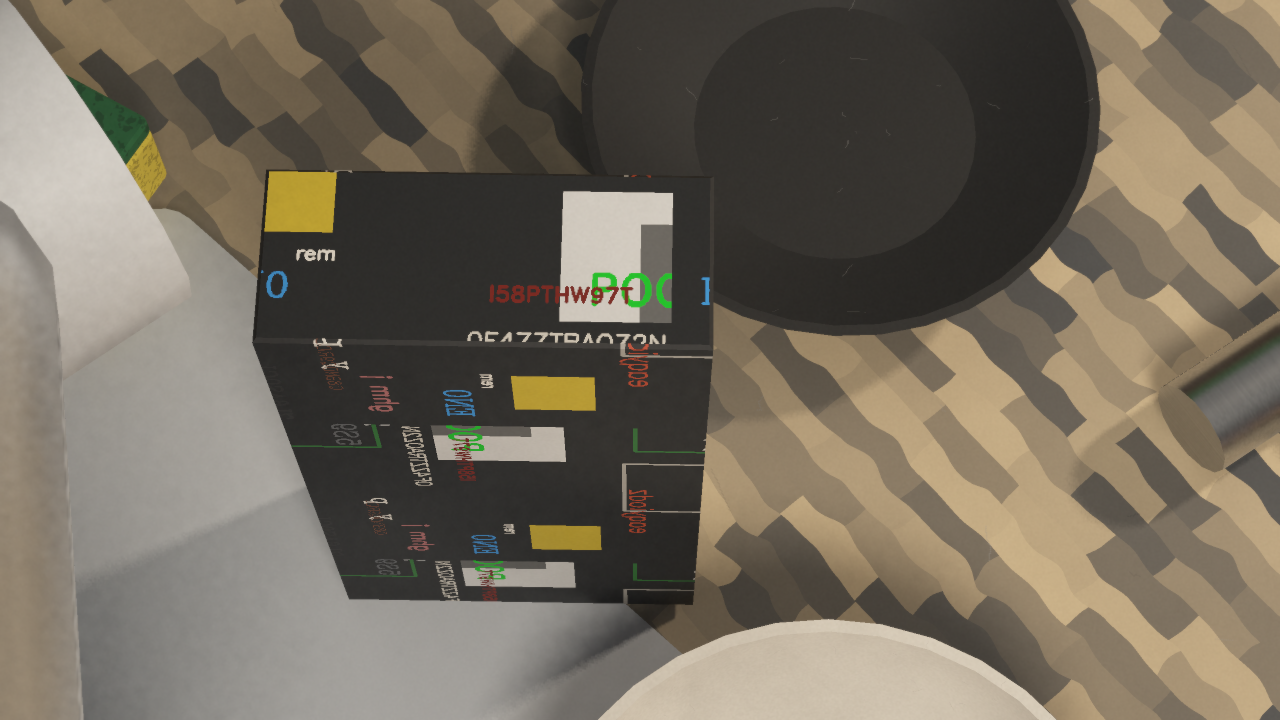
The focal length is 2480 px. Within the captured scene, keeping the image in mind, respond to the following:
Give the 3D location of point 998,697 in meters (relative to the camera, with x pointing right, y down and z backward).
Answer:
(0.085, 0.080, -0.587)

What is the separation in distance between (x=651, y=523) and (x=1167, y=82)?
22.5 cm

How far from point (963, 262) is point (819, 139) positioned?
0.057m

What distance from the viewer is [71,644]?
0.905 feet

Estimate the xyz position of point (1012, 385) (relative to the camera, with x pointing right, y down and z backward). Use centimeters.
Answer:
(10.1, 0.7, -67.0)

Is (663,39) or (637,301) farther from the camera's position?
(663,39)

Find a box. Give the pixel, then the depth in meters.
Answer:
[494,377], 0.495 meters

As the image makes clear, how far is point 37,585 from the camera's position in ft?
0.903

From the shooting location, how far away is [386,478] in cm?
55.3

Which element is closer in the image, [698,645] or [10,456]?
[10,456]

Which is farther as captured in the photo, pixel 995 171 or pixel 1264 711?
pixel 995 171

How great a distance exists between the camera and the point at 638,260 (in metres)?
0.486

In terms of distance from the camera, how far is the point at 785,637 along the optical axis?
0.590m

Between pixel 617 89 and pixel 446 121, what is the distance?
0.170 feet

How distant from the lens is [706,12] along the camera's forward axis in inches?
27.60

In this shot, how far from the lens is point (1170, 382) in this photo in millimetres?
649

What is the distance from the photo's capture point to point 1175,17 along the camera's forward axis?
0.712 metres
